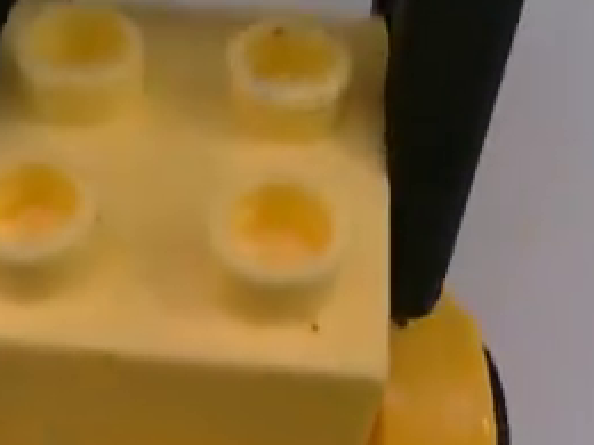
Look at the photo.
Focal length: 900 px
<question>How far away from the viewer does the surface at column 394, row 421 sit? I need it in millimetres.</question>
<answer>about 80 mm</answer>
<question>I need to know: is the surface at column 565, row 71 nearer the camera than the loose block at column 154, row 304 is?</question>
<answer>no</answer>
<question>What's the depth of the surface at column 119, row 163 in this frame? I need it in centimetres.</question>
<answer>about 6.7 cm</answer>
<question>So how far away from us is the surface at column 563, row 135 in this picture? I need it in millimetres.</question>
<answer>about 164 mm</answer>
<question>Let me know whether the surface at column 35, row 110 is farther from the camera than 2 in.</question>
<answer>yes</answer>
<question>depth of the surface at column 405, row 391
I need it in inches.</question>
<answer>about 3.2 in</answer>
